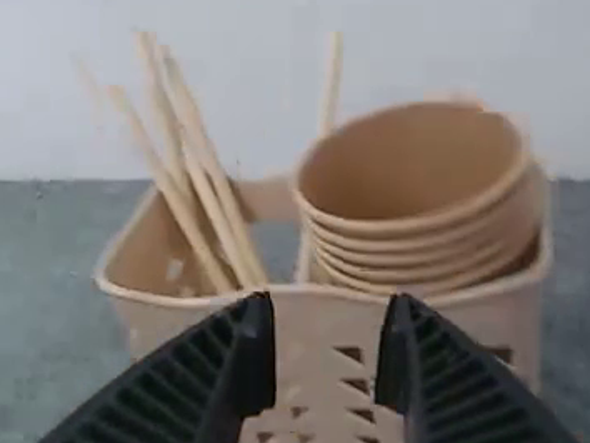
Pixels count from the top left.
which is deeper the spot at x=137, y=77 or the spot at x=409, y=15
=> the spot at x=137, y=77
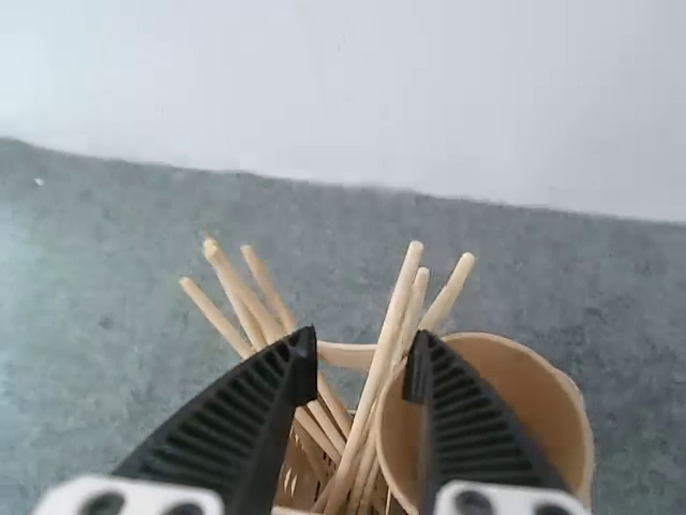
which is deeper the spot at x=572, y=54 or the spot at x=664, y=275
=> the spot at x=664, y=275
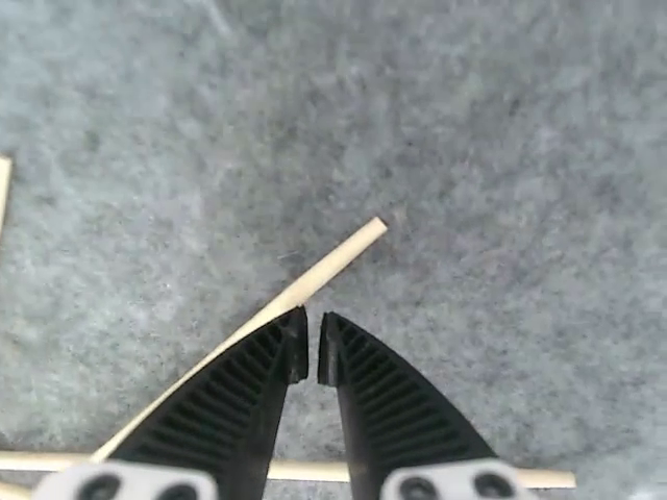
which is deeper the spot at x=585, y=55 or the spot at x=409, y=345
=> the spot at x=409, y=345
